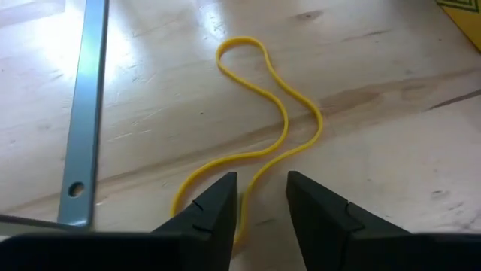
- Is the grey metal strip located at (81, 120) positioned to the left or right of the gripper in this frame? Tell me briefly.
- Pretty sure it's left.
- After a 60 millimetres push forward along its pointing axis, is the end effector still shy of the grey metal strip located at (81, 120)? Answer yes or no.
- no
- Looking through the gripper camera, what's the vertical distance between the gripper's aim line and the grey metal strip located at (81, 120) in millimeters? Roughly is fine. Tell me briefly.
- Just 20 millimetres up.
